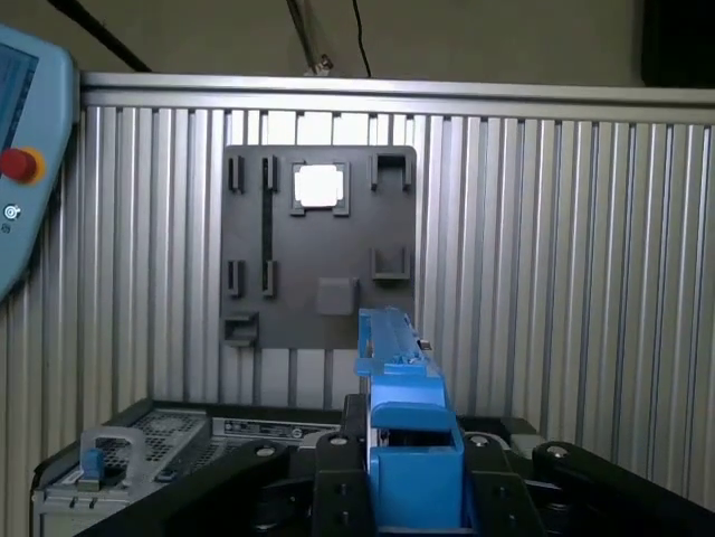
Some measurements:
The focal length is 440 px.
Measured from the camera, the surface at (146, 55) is 1.295 m away.
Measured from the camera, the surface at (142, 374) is 0.482 m away.
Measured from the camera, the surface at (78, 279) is 0.480 m away.
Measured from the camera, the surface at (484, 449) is 0.100 m away.
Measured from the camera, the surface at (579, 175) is 0.471 m away.
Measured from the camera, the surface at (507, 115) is 0.470 m away.
